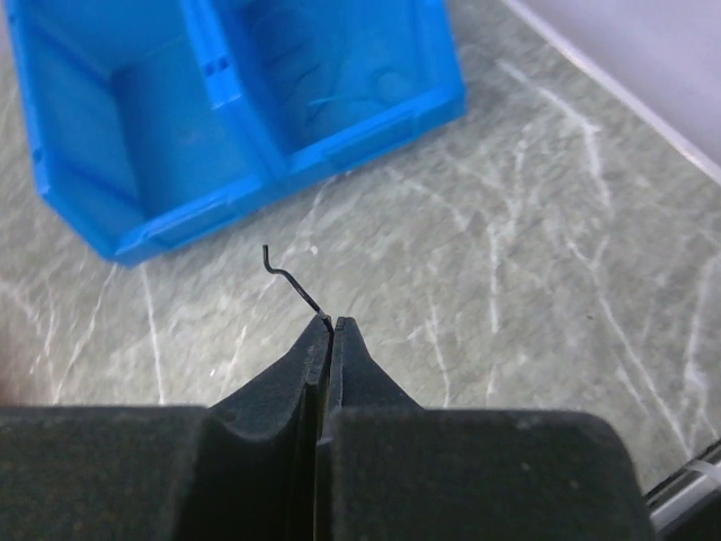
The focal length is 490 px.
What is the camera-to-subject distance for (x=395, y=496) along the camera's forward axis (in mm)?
30

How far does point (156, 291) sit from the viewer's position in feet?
1.395

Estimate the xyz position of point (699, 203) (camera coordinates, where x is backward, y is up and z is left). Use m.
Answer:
(-0.352, 0.048, -0.243)

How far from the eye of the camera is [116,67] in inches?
19.11

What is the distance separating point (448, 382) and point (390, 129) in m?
0.191

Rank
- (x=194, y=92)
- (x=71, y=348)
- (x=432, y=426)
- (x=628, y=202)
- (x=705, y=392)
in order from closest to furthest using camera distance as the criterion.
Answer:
1. (x=432, y=426)
2. (x=705, y=392)
3. (x=628, y=202)
4. (x=71, y=348)
5. (x=194, y=92)

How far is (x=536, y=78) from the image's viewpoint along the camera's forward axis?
39.9cm

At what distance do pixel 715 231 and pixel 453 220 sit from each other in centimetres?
18.3

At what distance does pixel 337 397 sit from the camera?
0.084m

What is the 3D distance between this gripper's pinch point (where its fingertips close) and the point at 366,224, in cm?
25.7

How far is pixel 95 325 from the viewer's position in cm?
43.0

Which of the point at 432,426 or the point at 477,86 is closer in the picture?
the point at 432,426

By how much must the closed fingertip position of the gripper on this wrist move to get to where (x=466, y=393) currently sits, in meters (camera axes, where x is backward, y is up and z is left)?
(-0.204, -0.071, -0.085)

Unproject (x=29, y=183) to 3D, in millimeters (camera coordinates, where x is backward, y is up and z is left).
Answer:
(-484, 88, 334)

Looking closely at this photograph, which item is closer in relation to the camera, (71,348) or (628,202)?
(628,202)

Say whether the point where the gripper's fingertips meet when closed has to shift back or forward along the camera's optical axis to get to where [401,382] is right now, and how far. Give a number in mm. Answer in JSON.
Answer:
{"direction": "forward", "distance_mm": 216}

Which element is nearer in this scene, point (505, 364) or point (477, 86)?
point (505, 364)

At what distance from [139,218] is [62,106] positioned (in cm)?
10.6

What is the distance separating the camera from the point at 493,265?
0.371 m

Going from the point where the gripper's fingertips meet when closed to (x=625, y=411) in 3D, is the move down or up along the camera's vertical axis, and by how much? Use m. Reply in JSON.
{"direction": "down", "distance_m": 0.077}

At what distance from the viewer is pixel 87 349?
42.6cm

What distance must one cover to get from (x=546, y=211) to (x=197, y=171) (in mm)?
302

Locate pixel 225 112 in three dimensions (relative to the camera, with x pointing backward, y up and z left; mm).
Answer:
(-323, 106, 90)

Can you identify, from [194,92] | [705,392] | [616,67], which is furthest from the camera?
[194,92]

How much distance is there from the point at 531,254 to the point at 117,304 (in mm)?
352

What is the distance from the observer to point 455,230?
384mm

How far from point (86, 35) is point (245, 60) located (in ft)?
0.594
